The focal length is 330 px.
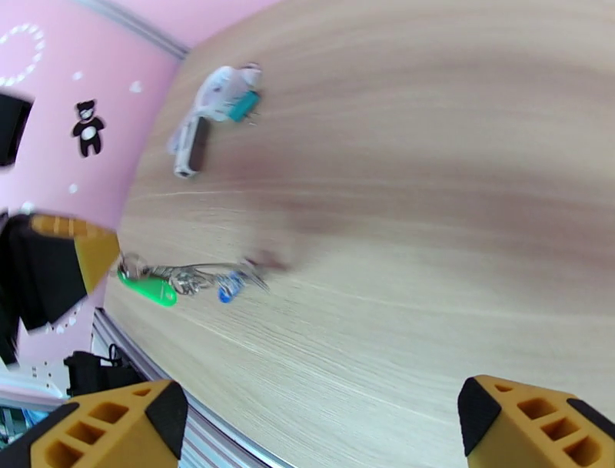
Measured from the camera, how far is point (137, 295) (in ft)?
1.665

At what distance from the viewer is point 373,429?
23.5 centimetres

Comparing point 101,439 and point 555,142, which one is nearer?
point 101,439

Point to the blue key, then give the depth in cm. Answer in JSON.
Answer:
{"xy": [229, 291], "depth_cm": 36.2}

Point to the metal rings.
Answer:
(188, 275)

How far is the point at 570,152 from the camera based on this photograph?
19.3 centimetres

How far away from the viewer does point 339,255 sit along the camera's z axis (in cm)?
29.7

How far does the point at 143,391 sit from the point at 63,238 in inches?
4.40

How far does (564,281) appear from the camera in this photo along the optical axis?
0.594 ft

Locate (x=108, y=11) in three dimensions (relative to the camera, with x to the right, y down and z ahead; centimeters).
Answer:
(-57.0, -62.3, 52.5)

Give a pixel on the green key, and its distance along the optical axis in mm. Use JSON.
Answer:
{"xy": [150, 290], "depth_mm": 201}

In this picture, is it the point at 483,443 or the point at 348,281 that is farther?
the point at 348,281

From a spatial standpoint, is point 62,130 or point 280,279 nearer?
point 280,279

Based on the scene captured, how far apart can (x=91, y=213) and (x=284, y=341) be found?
25.59 inches

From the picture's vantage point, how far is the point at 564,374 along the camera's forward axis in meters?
0.162

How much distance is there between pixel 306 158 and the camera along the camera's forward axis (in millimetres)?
350

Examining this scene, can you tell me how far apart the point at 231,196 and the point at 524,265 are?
34.6cm

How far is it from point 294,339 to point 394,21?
1.296 feet

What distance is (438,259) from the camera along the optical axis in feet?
0.800

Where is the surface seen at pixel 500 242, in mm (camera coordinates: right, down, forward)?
(138, 0, 218)
